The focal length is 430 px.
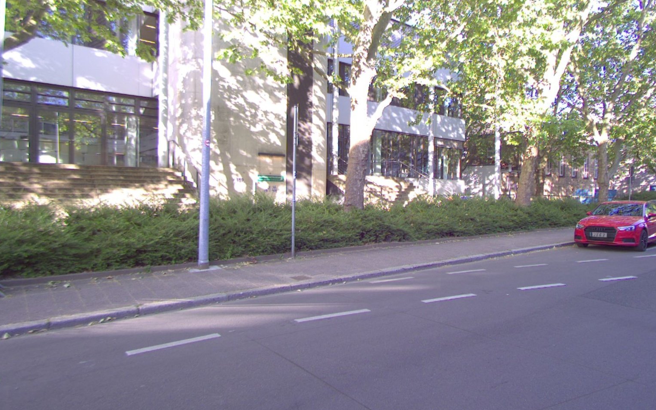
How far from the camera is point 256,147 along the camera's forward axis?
58.2 feet

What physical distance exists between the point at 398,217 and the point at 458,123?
78.9 ft

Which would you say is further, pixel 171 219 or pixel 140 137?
pixel 140 137

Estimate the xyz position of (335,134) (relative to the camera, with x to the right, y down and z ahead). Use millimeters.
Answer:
(372, -3385, 21395)

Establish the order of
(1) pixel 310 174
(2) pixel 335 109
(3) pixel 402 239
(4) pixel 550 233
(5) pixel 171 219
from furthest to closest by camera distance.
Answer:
(2) pixel 335 109
(1) pixel 310 174
(4) pixel 550 233
(3) pixel 402 239
(5) pixel 171 219

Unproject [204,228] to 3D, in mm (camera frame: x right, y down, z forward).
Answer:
(-2280, 414, 8103)

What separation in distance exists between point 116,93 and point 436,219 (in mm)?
15050

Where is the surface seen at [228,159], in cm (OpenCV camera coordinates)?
(-389, -175, 1711)

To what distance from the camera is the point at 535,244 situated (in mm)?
12157

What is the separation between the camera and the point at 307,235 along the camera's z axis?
32.2ft

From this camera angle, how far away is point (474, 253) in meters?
10.6

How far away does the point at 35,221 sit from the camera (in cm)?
759

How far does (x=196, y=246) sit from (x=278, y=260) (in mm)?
1647

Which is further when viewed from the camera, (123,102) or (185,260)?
(123,102)

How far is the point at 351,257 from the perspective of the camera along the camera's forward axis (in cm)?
944

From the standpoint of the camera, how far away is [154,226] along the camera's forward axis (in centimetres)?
851

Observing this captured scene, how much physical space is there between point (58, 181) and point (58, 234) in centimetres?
715

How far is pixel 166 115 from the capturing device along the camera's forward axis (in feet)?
54.6

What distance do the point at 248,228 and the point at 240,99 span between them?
9.13 metres

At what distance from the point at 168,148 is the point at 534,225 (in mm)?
14497

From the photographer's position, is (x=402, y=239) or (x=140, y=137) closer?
(x=402, y=239)

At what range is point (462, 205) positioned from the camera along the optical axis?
15.1 metres

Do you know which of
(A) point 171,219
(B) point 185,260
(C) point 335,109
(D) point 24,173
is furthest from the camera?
(C) point 335,109
